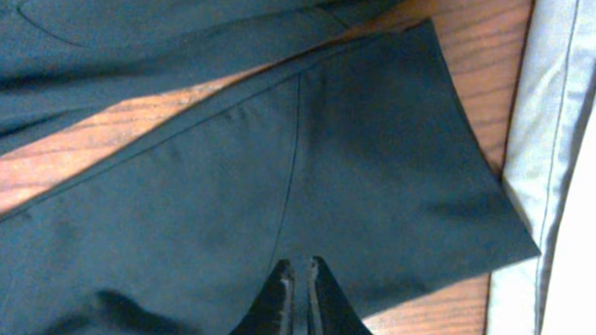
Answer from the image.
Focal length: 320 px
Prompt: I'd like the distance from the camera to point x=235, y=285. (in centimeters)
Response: Somewhere near 17.1cm.

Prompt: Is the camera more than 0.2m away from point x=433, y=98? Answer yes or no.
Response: No.

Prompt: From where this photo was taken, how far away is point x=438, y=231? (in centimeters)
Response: 15.8cm, roughly.

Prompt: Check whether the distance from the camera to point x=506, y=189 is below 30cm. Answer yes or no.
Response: Yes.

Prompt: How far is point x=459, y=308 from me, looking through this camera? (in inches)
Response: About 6.5in.

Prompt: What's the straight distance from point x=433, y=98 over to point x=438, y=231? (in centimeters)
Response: ~6.6cm

